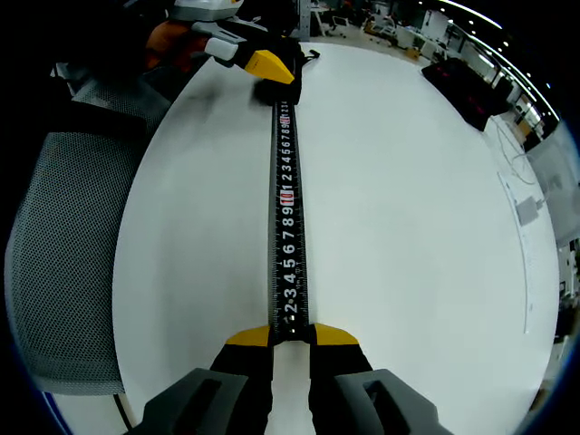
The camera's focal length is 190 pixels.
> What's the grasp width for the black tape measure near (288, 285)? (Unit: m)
About 0.024 m
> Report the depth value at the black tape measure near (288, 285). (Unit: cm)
About 11.6 cm
